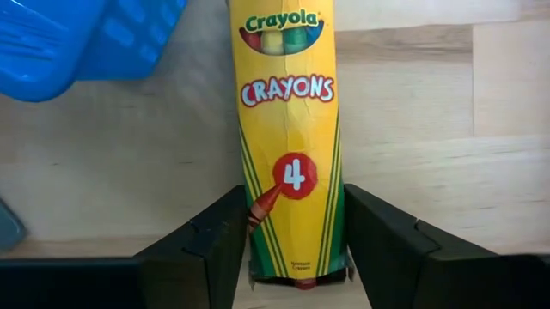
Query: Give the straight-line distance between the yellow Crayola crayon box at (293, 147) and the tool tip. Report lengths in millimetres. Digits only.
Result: 30
